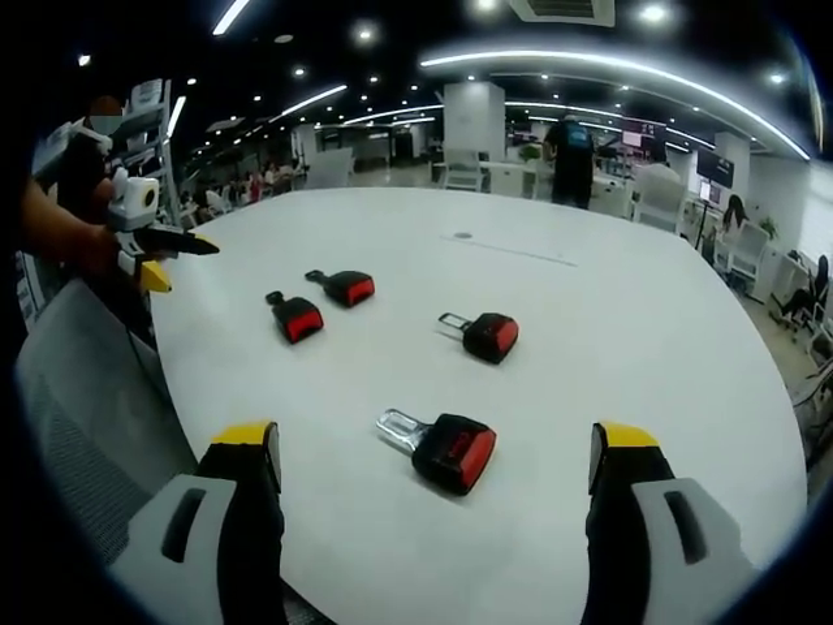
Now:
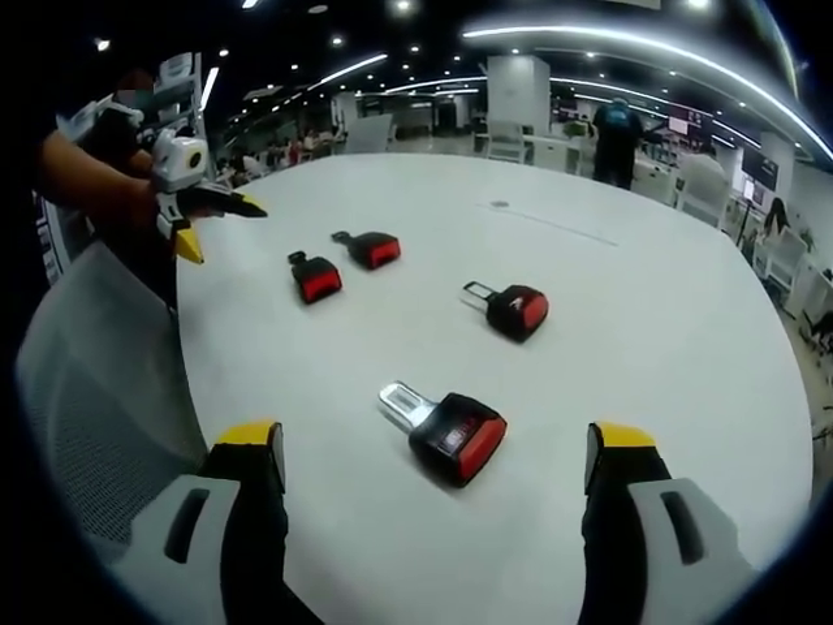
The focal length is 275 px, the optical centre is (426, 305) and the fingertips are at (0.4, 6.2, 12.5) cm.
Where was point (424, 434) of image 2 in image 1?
[425, 452]
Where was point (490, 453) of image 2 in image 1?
[484, 463]
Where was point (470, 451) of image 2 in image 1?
[468, 461]
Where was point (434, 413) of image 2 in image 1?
[430, 433]
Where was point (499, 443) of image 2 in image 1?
[490, 453]
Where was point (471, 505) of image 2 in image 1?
[472, 511]
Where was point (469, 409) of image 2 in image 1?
[461, 425]
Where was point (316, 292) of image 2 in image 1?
[300, 331]
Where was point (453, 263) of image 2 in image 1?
[425, 296]
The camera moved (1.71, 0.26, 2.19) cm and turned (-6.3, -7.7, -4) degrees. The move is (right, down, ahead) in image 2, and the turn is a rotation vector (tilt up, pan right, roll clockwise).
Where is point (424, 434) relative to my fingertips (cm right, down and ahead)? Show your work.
Match in image 1: (425, 452)
Lens distortion: small
With the camera's turn undone = (425, 452) rotated by (6.3, 7.7, 4) degrees = (452, 417)
Parallax in x = 452 - 424 = 28 px
Pixels from centre = 452 - 426 = 26 px
Depth = (focal length · move right - pixels from centre · move ahead) / parallax = (275 · 1.71 - 26 · 2.19) / 28 = (470.25 - 56.94) / 28 = 413.31 / 28 = 14.8 cm
Right of the camera ≈ -0.1 cm
Down from the camera ≈ 7.5 cm
From the fingertips = (right, down, depth) - fingertips = (-0.1, 7.5, 14.8) - (0.4, 6.2, 12.5) = (-0.5, 1.3, 2.3) cm
Would the fingertips close on that exact spot? no
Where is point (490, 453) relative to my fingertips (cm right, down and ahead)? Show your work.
Match in image 1: (484, 463)
Lens distortion: too large to triangulate
Depth ≈ 15.0 cm
Right of the camera ≈ 4.0 cm
Down from the camera ≈ 9.2 cm
From the fingertips = (right, down, depth) - fingertips = (4.0, 9.2, 15.0) - (0.4, 6.2, 12.5) = (3.6, 3.0, 2.5) cm
Would the fingertips close on that exact spot? no
